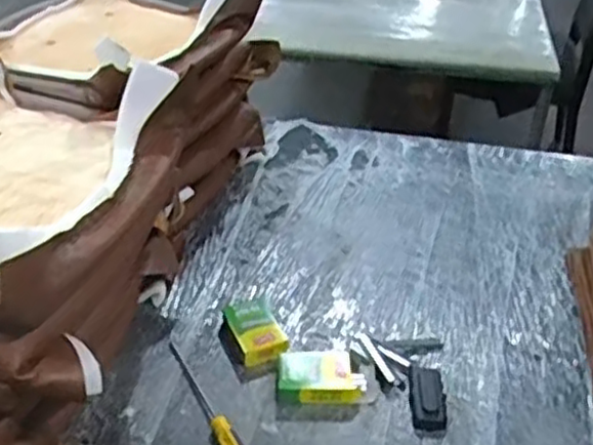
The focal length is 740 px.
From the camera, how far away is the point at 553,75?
242.5 cm

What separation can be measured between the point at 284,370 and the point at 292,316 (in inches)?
5.68

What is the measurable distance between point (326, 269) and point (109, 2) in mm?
717

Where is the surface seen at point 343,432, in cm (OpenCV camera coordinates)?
(6.7, 30.0, 107.3)

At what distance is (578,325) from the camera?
4.164ft

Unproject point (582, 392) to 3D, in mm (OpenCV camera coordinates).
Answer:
(440, 261, 1163)

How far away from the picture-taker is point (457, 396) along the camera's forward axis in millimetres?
1146

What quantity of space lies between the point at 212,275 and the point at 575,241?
705 mm

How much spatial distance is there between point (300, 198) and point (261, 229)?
13.1cm

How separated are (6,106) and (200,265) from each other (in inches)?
17.04

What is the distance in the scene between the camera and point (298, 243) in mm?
1412

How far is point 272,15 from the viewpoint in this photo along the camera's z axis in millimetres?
2796

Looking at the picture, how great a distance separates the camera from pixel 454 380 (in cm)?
116.8

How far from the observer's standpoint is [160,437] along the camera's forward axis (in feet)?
3.481

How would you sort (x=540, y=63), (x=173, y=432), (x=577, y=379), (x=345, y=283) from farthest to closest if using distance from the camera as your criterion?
1. (x=540, y=63)
2. (x=345, y=283)
3. (x=577, y=379)
4. (x=173, y=432)

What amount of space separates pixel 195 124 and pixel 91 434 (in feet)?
1.615

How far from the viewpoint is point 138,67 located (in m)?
1.083

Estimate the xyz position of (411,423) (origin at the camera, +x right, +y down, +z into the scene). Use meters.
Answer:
(0.166, 0.292, 1.089)

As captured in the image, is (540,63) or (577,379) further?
(540,63)

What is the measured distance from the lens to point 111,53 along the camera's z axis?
1.116 meters

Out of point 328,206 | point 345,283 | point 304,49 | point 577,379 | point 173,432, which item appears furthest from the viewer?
point 304,49

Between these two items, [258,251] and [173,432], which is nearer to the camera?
[173,432]

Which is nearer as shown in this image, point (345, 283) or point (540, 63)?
point (345, 283)
